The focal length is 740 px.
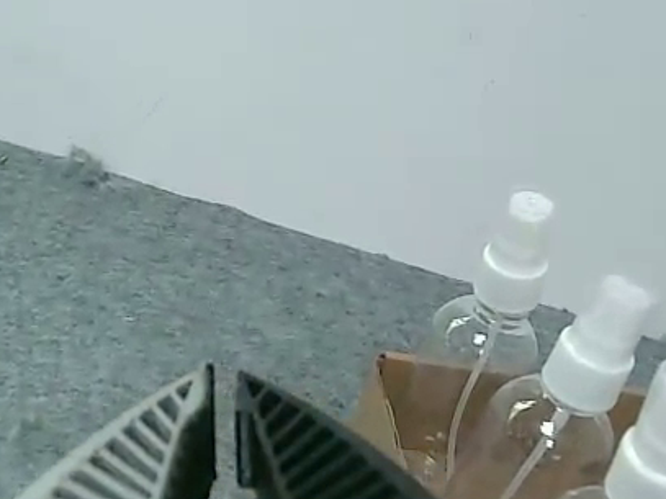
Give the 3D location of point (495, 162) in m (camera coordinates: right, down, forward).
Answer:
(0.099, -0.053, 0.460)

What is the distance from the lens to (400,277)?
414mm

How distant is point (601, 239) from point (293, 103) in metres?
0.209

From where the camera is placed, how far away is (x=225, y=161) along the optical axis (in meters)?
0.471

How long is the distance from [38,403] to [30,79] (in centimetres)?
26.9

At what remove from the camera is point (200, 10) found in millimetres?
435

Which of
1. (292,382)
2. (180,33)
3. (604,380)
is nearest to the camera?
(604,380)

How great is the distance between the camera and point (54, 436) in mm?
262

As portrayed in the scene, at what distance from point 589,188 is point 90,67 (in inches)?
12.47

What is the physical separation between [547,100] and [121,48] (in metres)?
0.256

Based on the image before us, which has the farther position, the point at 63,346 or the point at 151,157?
the point at 151,157

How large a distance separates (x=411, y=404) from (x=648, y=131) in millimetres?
237

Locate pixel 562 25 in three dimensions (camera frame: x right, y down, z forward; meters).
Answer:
(0.124, -0.122, 0.413)

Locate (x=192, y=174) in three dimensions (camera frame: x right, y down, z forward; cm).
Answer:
(-9.2, -4.9, 48.0)

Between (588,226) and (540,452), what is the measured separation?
0.846 ft

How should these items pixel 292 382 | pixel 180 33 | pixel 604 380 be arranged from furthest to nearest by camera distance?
pixel 180 33
pixel 292 382
pixel 604 380

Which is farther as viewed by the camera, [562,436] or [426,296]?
[426,296]

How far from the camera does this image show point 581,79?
42.6cm

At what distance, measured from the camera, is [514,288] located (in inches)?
10.21

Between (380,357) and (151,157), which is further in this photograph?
(151,157)

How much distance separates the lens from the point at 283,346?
1.103 ft

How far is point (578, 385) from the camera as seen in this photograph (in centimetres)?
22.3

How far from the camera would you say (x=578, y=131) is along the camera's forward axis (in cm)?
44.1
